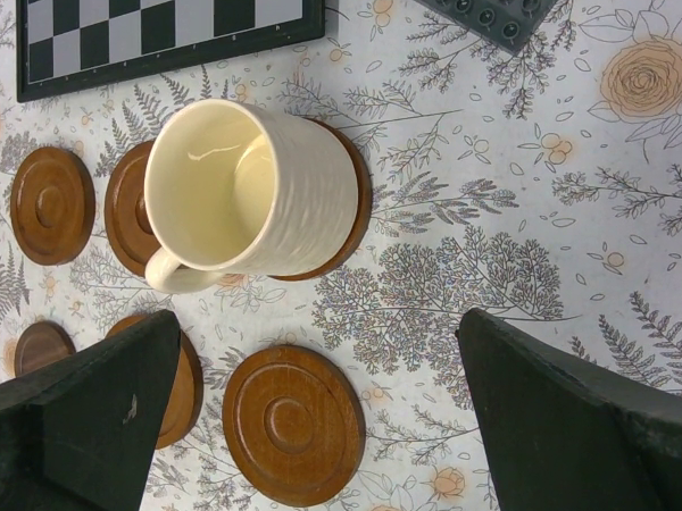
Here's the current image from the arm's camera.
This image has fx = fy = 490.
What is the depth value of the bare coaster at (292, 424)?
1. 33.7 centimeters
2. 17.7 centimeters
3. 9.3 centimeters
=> 1
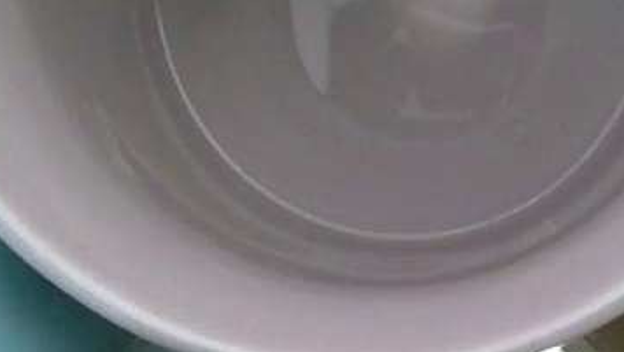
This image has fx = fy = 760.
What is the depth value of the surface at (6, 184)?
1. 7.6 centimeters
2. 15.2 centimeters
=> 1
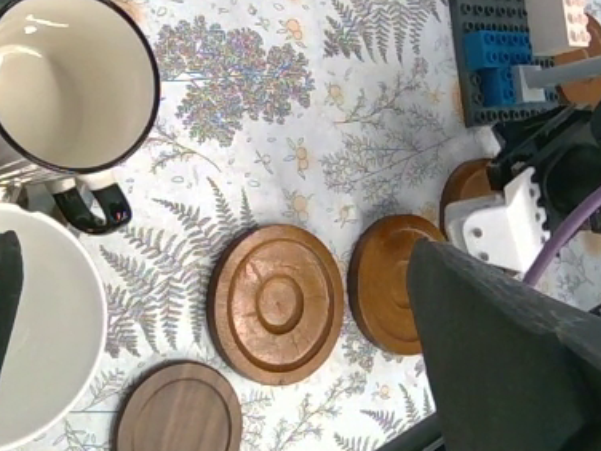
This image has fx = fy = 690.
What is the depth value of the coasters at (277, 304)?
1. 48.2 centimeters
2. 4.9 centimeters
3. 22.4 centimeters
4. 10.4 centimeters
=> 1
